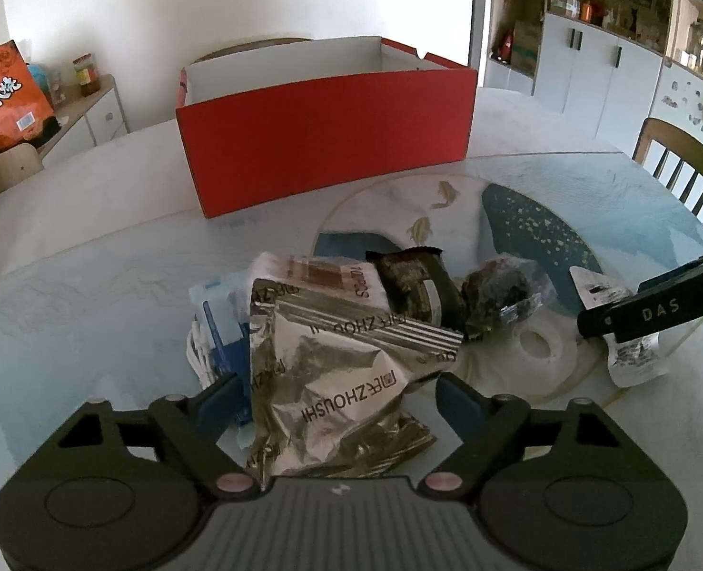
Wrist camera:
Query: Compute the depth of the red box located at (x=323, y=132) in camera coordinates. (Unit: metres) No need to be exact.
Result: Around 0.28 metres.
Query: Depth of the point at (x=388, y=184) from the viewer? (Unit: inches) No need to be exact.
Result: Around 13 inches.
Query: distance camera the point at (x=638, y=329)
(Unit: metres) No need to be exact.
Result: Around 0.15 metres.
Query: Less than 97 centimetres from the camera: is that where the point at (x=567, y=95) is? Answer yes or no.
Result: No.
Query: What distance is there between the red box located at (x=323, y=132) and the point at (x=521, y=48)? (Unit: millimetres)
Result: Around 2750 millimetres.
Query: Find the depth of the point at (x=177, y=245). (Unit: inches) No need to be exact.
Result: Around 11 inches.
